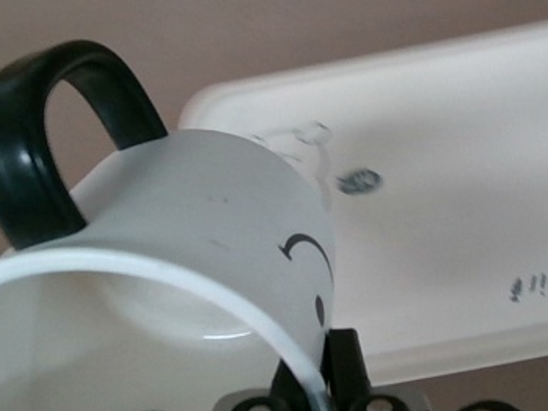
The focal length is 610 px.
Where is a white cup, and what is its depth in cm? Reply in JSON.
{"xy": [181, 221], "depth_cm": 12.6}
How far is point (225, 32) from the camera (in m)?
0.382
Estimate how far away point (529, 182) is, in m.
0.401
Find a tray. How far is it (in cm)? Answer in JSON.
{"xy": [518, 173], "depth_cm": 39.9}
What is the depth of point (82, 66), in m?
0.137
